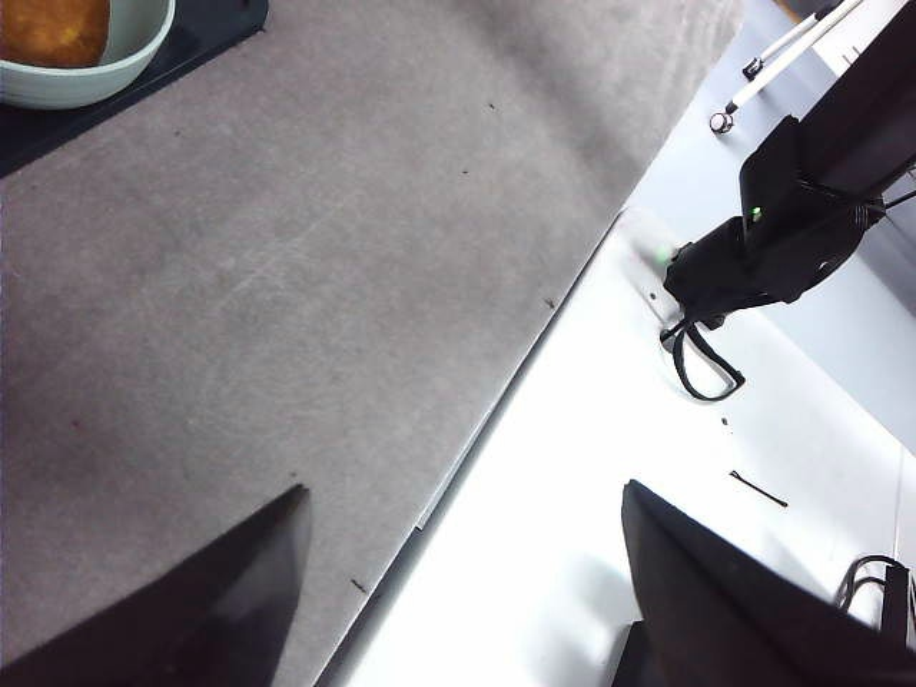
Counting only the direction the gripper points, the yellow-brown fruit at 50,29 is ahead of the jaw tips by 22 centimetres.
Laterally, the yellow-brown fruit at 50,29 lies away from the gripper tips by 19 centimetres to the left.
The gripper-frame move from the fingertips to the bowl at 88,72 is 17 centimetres to the left, 8 centimetres up and 21 centimetres forward.
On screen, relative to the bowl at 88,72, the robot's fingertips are lower.
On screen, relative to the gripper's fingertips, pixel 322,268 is higher.
